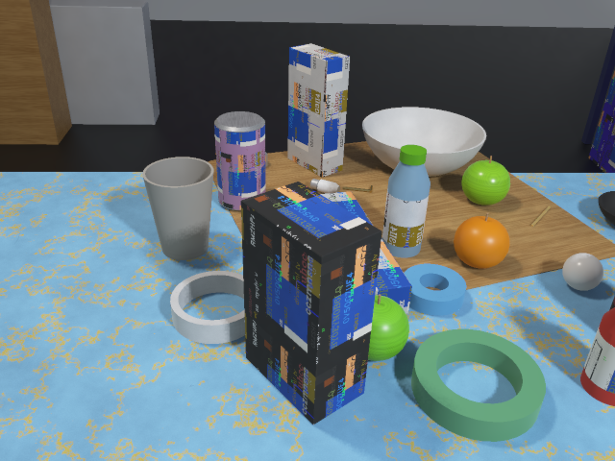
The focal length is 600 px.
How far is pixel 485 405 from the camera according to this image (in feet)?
1.650

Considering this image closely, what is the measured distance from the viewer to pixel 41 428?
19.63 inches

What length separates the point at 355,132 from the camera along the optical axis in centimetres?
296.1

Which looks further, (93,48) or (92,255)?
(93,48)

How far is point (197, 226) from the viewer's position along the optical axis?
0.693 m

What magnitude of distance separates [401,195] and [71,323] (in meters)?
0.383

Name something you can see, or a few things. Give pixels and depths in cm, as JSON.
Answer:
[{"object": "box", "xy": [317, 108], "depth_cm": 86.8}, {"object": "ball", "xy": [582, 271], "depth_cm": 66.2}]

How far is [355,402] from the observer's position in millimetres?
533

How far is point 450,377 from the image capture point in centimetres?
56.2

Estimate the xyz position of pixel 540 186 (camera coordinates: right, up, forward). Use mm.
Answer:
(356, 67, 912)

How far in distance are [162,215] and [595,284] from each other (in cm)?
49.2

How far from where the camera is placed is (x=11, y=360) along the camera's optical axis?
1.853 feet

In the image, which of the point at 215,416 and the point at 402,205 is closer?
the point at 215,416

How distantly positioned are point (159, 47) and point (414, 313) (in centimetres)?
397.9

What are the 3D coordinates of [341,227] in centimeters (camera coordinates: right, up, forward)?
(2.6, 0.3, 45.4)

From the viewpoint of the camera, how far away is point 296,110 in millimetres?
910

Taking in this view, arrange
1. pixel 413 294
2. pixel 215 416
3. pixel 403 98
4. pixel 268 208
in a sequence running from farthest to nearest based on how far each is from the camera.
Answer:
pixel 403 98, pixel 413 294, pixel 215 416, pixel 268 208

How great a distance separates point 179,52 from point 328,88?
11.603ft
